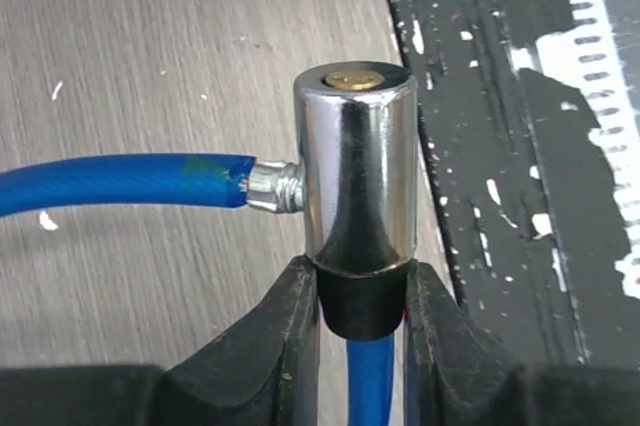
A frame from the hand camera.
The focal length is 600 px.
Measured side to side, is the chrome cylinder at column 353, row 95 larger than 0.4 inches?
Yep.
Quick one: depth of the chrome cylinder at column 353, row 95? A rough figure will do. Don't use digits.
Four inches.
